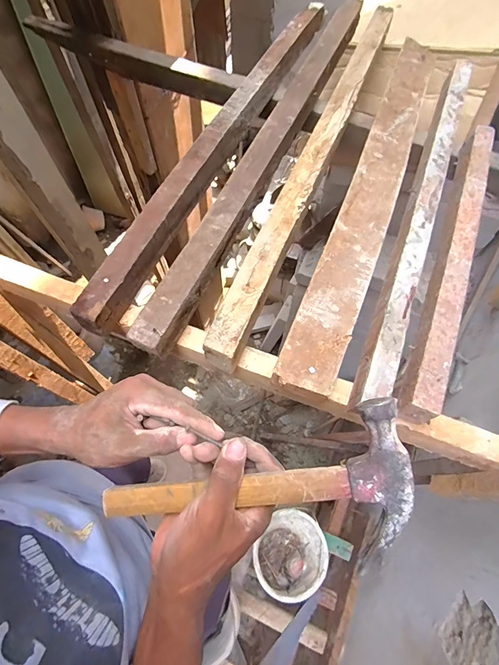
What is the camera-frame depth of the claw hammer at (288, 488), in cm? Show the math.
Opposite edges: (104, 514), (396, 414)
Actual size across the line of sight ≈ 25.8 cm
Size in pixels = √((396 − 104)² + (514 − 414)²) = 309 px
Focal length ≈ 350 px
Distance = focal length × actual size / size in pixels = 350 × 25.8 / 309 = 29.2 cm
